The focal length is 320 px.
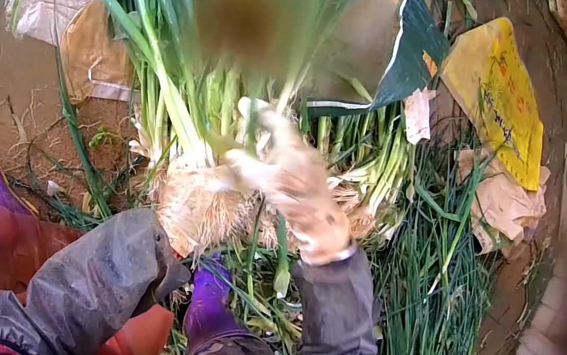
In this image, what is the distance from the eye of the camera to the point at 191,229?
0.328 metres

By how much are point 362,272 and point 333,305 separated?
2.03 inches

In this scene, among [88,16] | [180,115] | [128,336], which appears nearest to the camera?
[180,115]

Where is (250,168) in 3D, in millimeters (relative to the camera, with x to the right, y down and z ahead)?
(-34, -9, 330)

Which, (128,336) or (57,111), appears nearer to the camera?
(128,336)

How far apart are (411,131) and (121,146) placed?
1.793 ft

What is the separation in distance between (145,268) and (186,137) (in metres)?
0.154

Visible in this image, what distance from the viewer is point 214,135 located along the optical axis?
1.233 feet

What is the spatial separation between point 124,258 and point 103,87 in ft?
1.294

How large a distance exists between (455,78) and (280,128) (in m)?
0.715

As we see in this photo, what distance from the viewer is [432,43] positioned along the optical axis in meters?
0.576

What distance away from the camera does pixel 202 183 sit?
0.338m

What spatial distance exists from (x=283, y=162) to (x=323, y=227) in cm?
7.7

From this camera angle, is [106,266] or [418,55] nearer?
[106,266]

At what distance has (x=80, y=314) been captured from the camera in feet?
0.802

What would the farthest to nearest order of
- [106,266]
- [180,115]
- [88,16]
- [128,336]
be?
[88,16] → [128,336] → [180,115] → [106,266]

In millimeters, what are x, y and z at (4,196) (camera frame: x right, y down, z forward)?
(-512, 37, 429)

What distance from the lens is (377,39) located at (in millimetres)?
512

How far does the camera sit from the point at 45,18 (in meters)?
0.443

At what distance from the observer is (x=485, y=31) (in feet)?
2.552

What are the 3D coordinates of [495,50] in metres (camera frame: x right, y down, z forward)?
(0.717, -0.403, 0.829)

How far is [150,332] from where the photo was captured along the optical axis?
1.436 feet
